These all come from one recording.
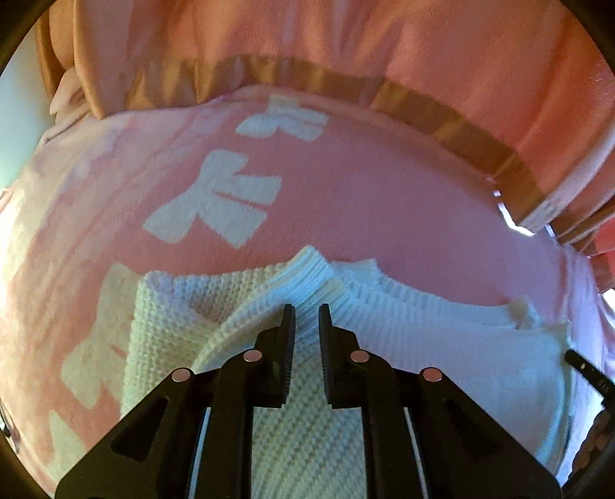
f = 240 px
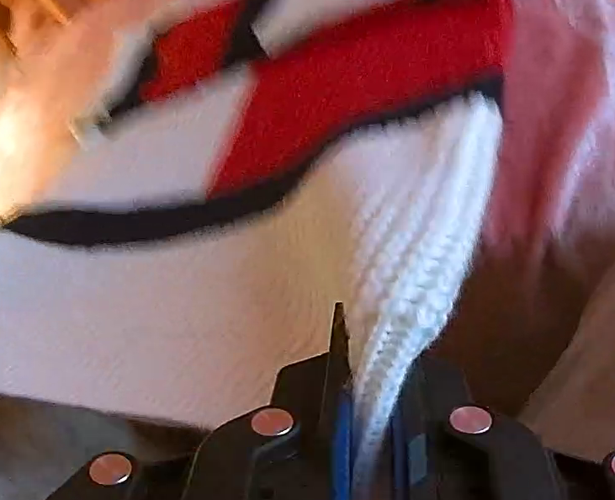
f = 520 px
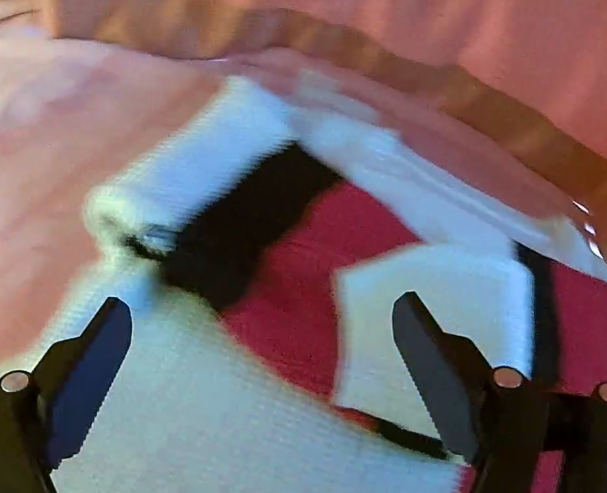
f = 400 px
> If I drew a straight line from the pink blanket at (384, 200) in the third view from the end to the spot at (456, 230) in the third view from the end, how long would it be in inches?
3.9 inches
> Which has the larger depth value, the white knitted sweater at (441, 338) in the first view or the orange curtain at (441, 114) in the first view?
the orange curtain
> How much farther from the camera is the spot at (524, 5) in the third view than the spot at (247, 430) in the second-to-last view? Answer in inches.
6.5 inches
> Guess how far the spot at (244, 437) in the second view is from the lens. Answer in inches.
3.1 inches
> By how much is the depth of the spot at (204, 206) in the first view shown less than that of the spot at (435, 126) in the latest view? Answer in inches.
7.8 inches
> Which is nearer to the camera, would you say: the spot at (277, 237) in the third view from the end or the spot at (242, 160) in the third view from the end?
the spot at (277, 237) in the third view from the end
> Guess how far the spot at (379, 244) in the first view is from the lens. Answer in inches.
7.7 inches
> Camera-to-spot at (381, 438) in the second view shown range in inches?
3.5 inches
